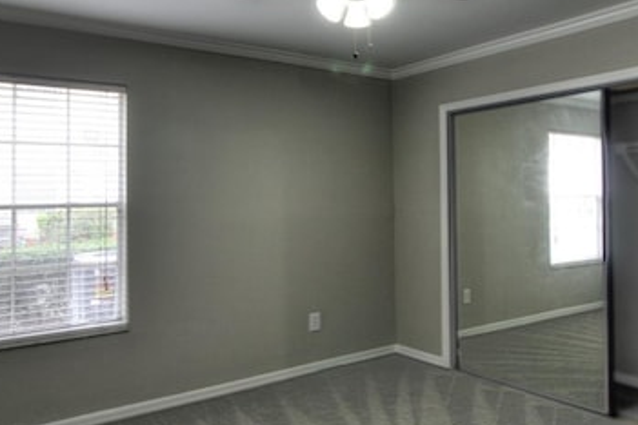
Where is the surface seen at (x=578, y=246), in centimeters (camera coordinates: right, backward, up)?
(177, -371, -23)

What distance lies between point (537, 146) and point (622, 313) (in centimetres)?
137

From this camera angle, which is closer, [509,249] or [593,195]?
[593,195]

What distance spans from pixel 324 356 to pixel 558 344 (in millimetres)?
1776

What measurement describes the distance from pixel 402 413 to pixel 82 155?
254 cm

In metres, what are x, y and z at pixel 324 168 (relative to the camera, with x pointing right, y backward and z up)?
(0.05, -4.46, 0.36)

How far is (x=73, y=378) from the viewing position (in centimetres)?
346

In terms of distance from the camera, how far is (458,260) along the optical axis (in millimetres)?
4428

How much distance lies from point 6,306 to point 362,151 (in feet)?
9.05

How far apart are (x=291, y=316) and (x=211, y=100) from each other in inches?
67.3

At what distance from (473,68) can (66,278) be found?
3.13m

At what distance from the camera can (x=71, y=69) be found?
344 cm

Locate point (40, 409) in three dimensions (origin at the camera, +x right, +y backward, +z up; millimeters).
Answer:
(-1598, -3361, -1137)

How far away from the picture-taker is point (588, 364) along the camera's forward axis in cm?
362

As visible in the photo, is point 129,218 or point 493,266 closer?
point 129,218

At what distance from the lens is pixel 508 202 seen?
14.1 feet

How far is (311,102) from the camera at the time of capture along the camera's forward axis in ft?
14.4

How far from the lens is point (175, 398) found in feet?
12.4

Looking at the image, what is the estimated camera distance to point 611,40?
324 centimetres

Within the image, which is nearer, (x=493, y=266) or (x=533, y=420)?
(x=533, y=420)

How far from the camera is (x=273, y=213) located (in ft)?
13.8
